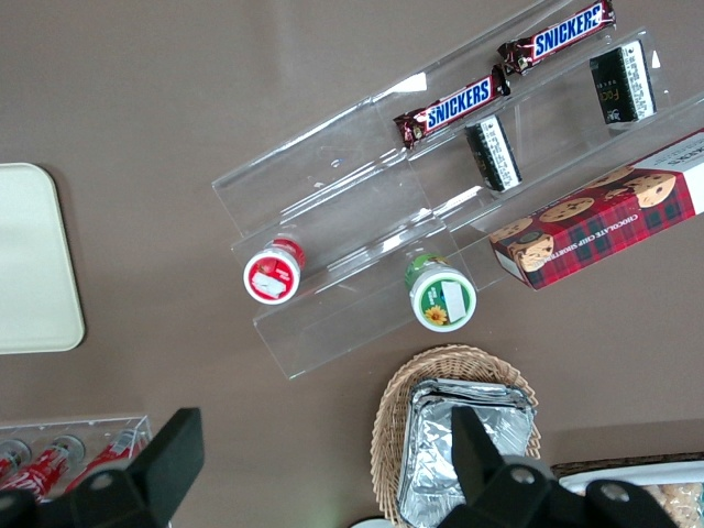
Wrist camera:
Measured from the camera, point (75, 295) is 584 millimeters away.
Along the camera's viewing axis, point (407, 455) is 554 millimeters out.
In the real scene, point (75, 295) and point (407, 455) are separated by 483 millimeters, point to point.
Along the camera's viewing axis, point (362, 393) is 627 millimeters out.
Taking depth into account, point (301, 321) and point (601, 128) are 439 millimeters apart.
